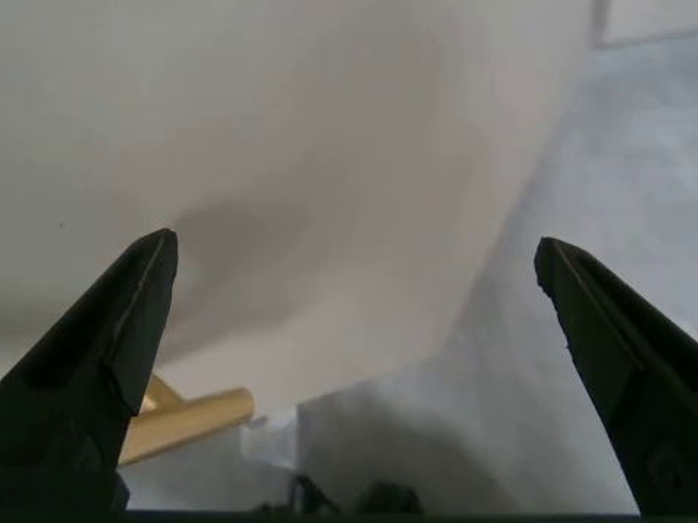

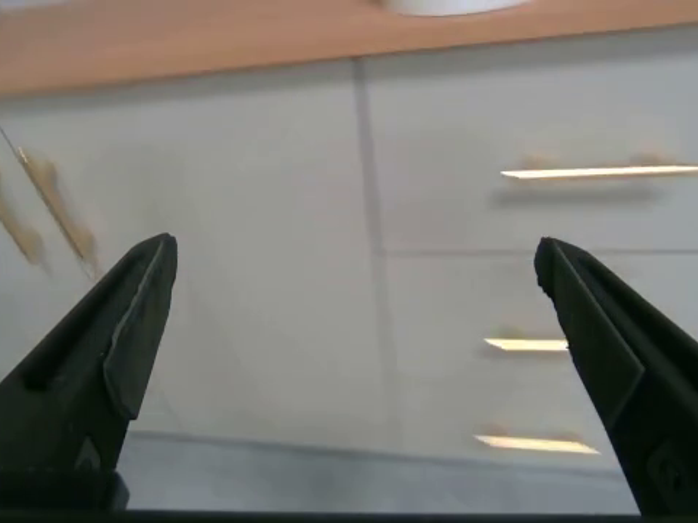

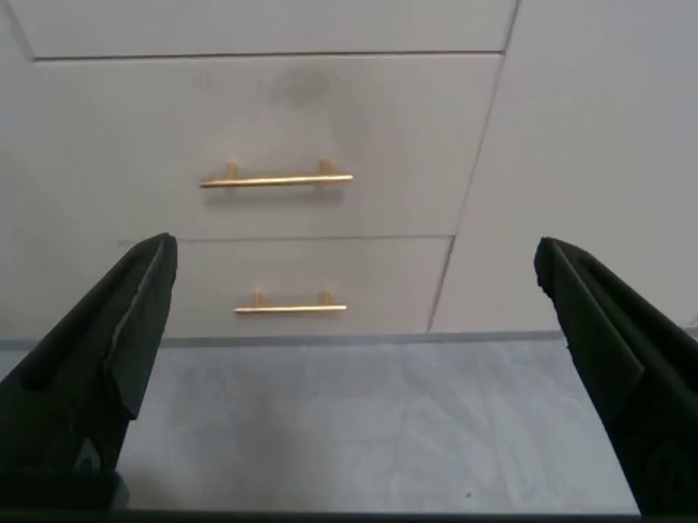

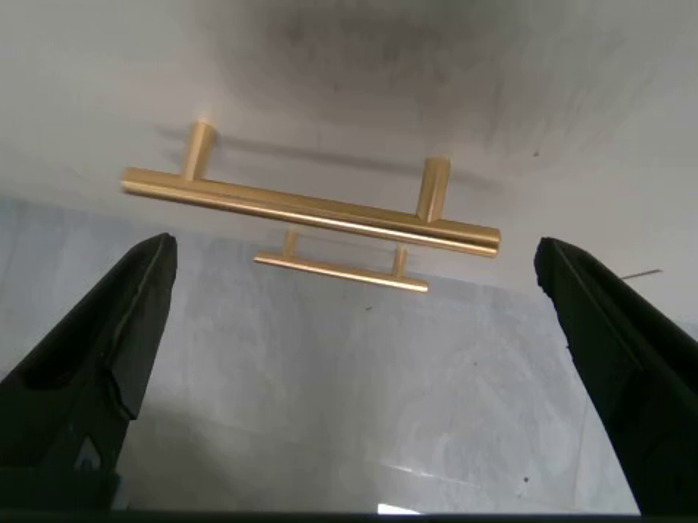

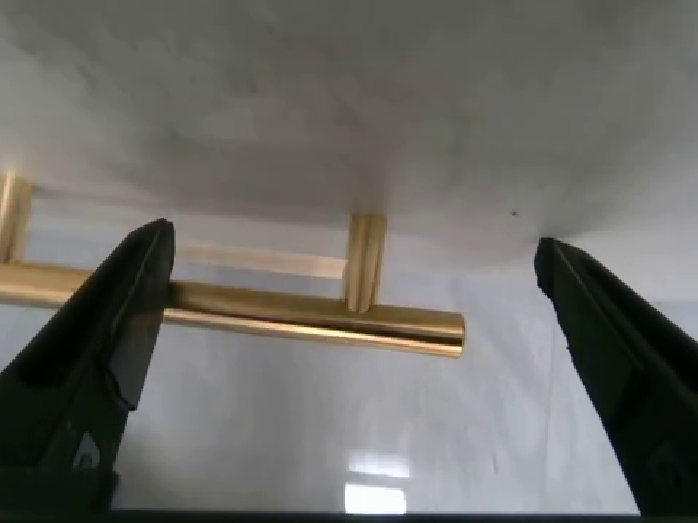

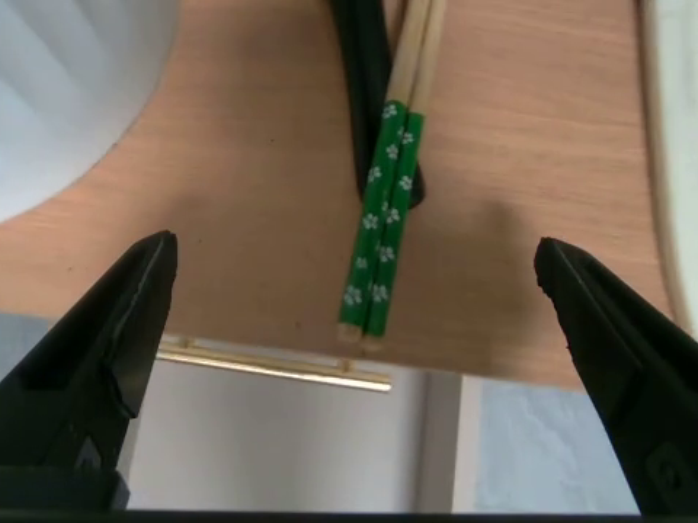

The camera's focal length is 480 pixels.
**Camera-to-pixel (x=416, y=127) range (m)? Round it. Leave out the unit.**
0.16

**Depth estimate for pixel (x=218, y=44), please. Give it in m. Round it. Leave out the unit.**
0.17

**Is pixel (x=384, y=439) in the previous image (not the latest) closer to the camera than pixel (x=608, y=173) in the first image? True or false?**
true

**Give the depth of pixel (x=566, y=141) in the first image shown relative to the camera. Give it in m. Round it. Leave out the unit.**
0.66

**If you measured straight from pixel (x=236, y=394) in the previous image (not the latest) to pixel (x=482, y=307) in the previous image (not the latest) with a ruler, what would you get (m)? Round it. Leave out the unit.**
0.28

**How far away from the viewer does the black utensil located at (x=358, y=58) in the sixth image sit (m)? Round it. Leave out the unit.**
0.16

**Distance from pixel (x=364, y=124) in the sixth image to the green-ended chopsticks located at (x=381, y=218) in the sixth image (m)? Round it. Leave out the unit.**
0.03

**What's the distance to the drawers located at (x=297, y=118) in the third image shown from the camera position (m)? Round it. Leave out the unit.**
0.43

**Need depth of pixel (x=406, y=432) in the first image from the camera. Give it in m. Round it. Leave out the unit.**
0.70

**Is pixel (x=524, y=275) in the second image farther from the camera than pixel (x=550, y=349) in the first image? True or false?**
false

